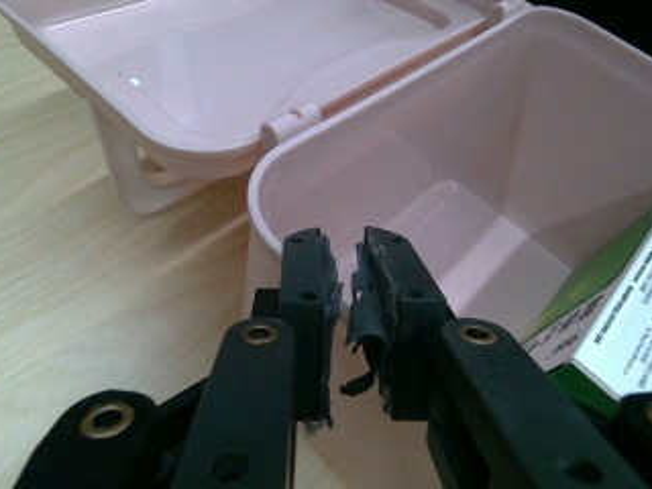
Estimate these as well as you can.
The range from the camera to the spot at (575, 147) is 25.8 centimeters.
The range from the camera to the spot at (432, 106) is 20.6 centimeters.
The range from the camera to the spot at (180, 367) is 21.4 centimeters.
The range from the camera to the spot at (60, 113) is 28.7 centimeters.
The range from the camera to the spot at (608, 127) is 24.1 centimeters.
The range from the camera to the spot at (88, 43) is 20.2 centimeters.
